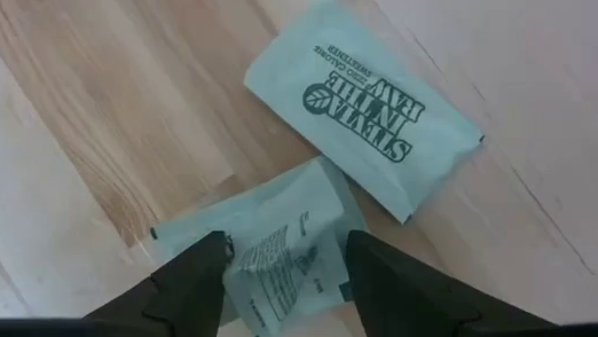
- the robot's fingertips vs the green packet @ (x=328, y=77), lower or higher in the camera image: lower
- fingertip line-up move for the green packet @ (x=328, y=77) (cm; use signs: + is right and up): +1.2, +4.6
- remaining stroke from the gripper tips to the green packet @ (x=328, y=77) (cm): 1.6
